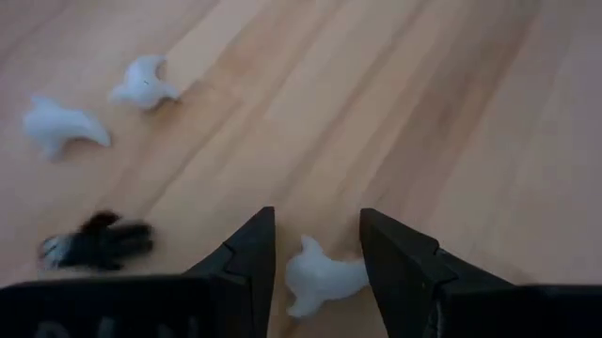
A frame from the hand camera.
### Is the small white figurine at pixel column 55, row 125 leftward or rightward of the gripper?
left

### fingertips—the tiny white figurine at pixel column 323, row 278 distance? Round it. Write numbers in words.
two centimetres

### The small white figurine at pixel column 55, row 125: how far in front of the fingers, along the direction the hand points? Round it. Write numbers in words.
two centimetres

